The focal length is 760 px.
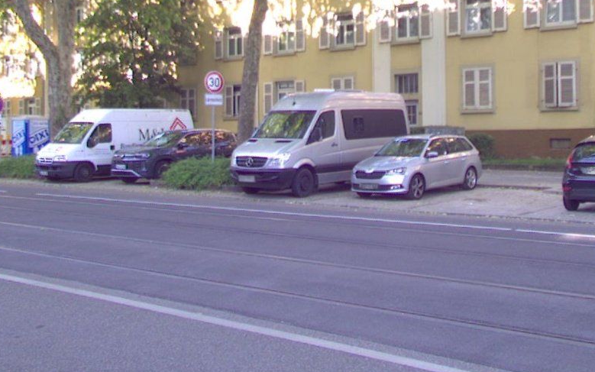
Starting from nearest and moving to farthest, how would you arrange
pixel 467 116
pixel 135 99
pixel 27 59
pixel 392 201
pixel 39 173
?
pixel 392 201, pixel 39 173, pixel 467 116, pixel 135 99, pixel 27 59

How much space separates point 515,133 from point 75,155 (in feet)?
52.7

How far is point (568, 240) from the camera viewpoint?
9999mm

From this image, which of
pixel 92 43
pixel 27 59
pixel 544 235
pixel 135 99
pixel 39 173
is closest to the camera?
pixel 544 235

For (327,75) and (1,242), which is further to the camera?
(327,75)

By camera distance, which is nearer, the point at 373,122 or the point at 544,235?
the point at 544,235

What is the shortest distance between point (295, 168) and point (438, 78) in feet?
47.2

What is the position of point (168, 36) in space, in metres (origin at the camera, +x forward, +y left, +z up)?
(35.73, 6.09, 6.87)

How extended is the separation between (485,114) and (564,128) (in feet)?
10.6

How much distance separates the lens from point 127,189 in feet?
74.7

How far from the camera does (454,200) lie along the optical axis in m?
18.0

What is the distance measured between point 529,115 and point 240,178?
1431cm

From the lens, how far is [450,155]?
19020 millimetres

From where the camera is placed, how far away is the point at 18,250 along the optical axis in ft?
32.5

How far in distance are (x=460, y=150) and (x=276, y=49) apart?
19.3 meters

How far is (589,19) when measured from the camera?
2667 centimetres

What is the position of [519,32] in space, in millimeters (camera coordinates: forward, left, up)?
(28458, -8469, 5683)

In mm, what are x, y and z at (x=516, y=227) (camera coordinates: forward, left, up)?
(12112, -3496, -631)

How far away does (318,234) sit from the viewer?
11059mm

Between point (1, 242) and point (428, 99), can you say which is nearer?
point (1, 242)

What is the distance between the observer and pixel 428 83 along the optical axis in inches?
1223

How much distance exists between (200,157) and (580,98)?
45.3 feet

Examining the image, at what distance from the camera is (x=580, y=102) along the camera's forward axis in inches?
1070
